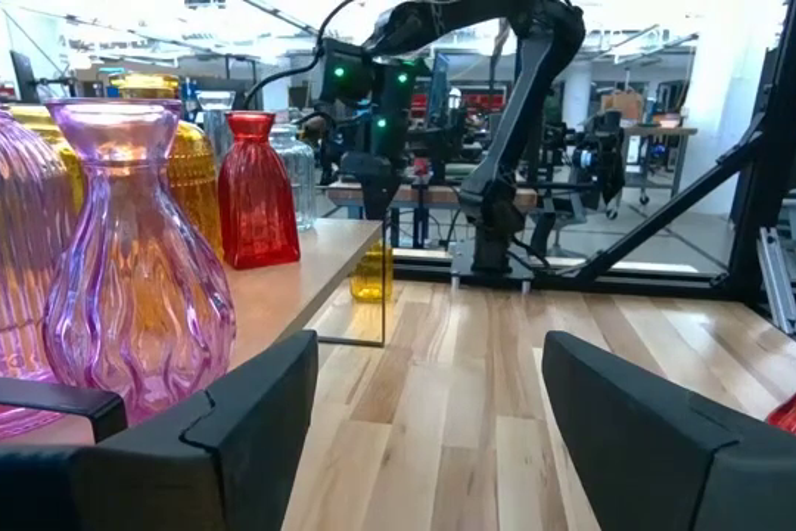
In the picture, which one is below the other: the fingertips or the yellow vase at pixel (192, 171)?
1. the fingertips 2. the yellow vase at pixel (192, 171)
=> 1
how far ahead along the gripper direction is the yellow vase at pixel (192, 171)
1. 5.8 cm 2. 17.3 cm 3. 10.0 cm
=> 2
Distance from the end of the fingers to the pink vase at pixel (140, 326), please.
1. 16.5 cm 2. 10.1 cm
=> 2
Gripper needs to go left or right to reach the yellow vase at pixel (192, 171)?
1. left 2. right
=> 1
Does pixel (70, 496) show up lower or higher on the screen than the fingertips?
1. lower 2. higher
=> 1
